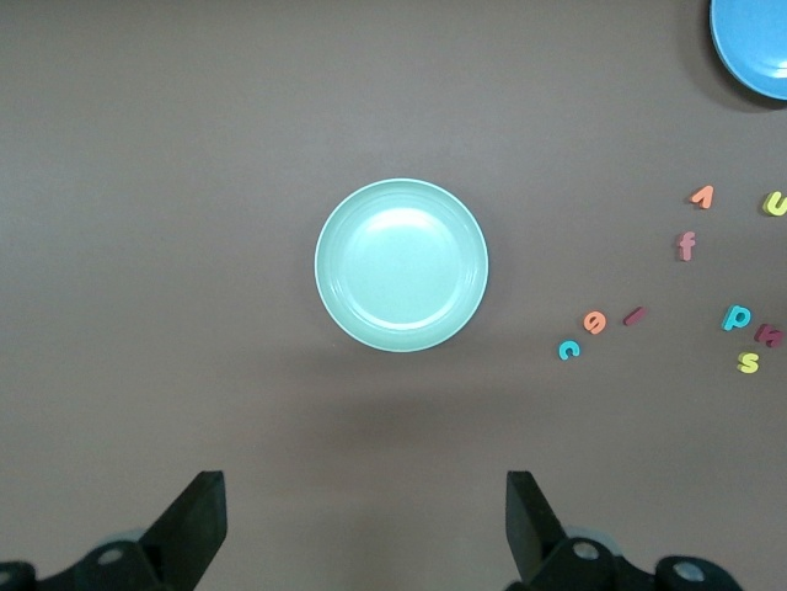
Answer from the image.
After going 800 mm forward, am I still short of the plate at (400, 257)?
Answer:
no
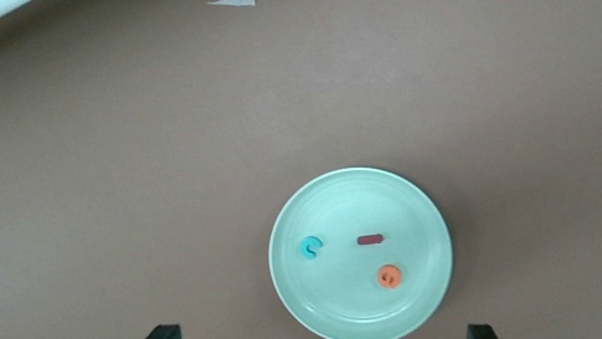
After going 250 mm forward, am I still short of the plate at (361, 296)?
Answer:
yes
